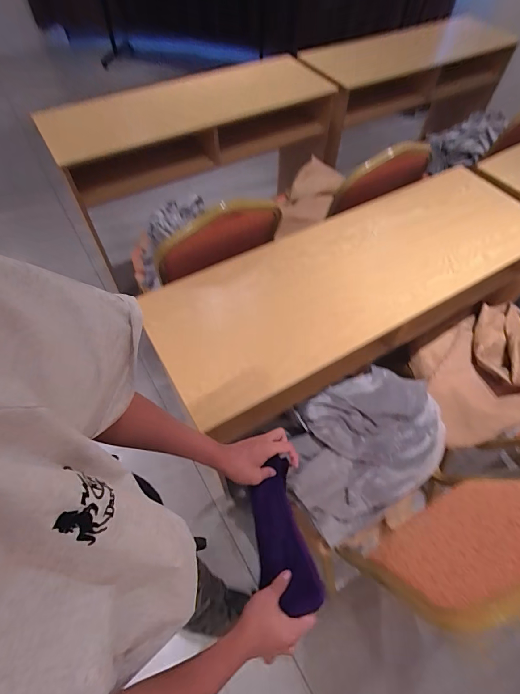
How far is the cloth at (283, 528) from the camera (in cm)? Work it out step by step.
Opposite edges: (264, 464), (306, 615)
Physical size ≈ 26.0 cm
Size in pixels = √((306 - 264)² + (615 - 464)²) = 157 px
Focal length ≈ 360 px
Depth = focal length · physical size / size in pixels = 360 · 26.0 / 157 = 59.6 cm
